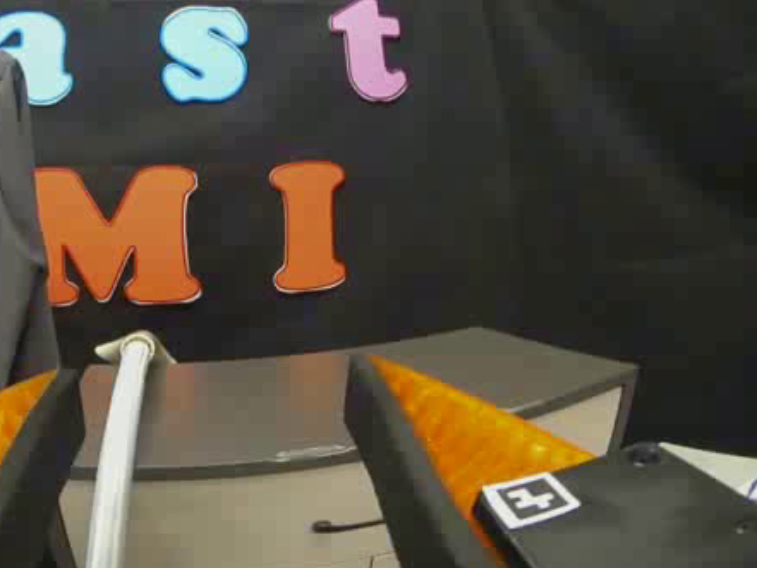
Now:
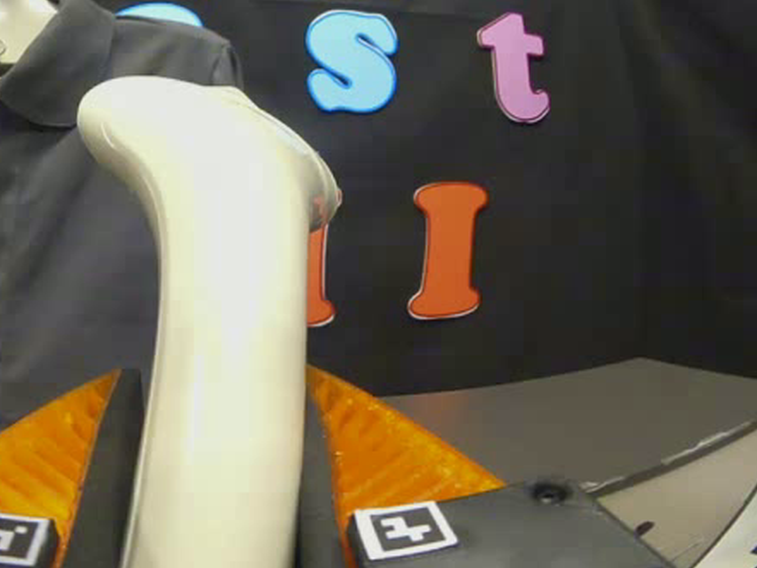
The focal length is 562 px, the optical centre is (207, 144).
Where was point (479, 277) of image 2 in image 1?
[342, 250]
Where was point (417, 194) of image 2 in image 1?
[273, 175]
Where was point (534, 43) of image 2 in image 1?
[389, 25]
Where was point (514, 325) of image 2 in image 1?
[381, 296]
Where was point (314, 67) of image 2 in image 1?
[168, 62]
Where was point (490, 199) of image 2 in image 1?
[347, 176]
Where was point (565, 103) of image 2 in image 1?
[423, 81]
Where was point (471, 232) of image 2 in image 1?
[330, 208]
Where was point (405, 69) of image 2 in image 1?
[256, 58]
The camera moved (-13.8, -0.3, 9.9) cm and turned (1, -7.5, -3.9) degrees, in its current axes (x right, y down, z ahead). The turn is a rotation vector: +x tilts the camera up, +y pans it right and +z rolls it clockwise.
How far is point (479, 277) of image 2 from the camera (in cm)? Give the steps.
Same point in image 1: (342, 250)
Lens distortion: too large to triangulate
Estimated depth ≈ 105.0 cm
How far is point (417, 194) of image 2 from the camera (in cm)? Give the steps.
Same point in image 1: (273, 175)
Lens distortion: too large to triangulate
Estimated depth ≈ 108.6 cm
